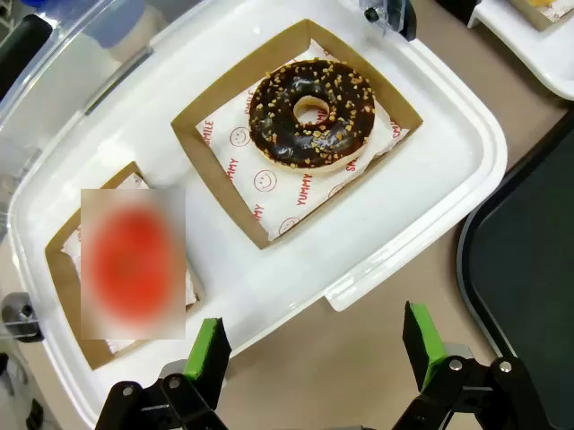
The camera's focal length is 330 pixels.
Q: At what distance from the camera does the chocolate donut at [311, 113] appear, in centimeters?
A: Its depth is about 23.5 centimeters.
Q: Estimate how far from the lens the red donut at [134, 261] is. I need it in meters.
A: I'd say 0.229 meters.
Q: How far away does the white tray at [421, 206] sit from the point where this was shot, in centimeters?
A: Roughly 22.3 centimeters.
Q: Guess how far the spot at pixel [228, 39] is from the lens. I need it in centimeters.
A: The camera is 28.1 centimeters from the spot at pixel [228, 39].
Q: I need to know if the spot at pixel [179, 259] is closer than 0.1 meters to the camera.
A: no
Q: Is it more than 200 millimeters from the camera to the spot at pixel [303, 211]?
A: yes
